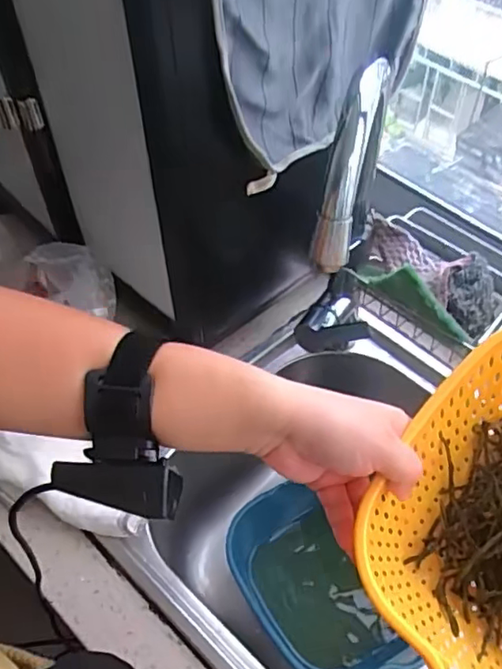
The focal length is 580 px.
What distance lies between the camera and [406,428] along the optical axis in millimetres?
350

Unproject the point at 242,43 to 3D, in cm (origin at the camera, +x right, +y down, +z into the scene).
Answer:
(-0.4, -21.0, 49.0)

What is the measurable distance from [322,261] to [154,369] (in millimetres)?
173

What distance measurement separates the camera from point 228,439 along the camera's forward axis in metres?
0.330

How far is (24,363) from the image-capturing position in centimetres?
32.1

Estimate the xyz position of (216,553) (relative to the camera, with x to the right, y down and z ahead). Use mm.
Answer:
(-47, 301, 755)

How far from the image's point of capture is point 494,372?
391mm

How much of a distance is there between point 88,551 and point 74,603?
0.173ft

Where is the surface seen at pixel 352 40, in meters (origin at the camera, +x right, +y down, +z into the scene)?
(0.097, -0.261, 0.595)

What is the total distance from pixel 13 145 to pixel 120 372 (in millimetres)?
664

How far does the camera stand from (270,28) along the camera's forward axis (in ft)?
1.676

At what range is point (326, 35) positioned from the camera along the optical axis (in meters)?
0.549

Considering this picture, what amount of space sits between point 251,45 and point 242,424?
31.6cm

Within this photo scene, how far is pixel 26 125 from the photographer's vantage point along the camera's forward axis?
65.4 centimetres

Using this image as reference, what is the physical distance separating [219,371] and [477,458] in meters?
0.214

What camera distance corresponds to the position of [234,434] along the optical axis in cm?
32.7

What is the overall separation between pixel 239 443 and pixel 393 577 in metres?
0.146

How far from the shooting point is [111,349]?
325mm
